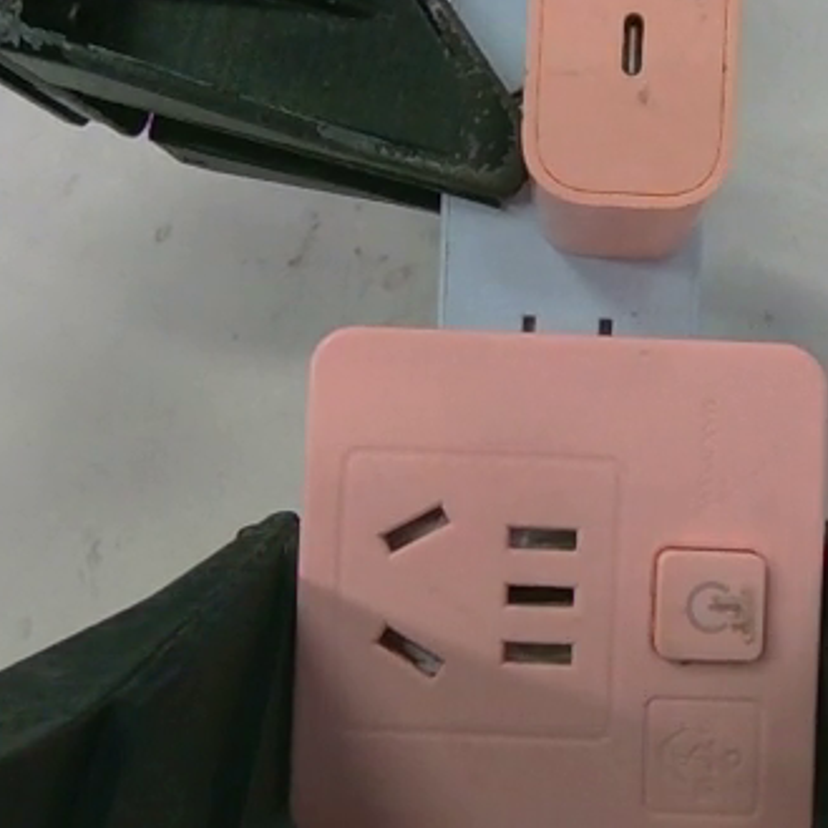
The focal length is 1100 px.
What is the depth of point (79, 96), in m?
0.191
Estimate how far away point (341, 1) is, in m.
0.174
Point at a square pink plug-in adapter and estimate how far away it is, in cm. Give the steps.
Position in the image: (559, 549)
Edge pixels: (301, 587), (819, 608)
Span in pixels = sqrt((819 - 301)**2 + (608 - 587)**2) = 518 px
True span ~ 5.6 cm
Depth = focal length * true span / span in pixels = 1100 * 5.6 / 518 = 11.9 cm
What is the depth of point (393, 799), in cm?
11.9
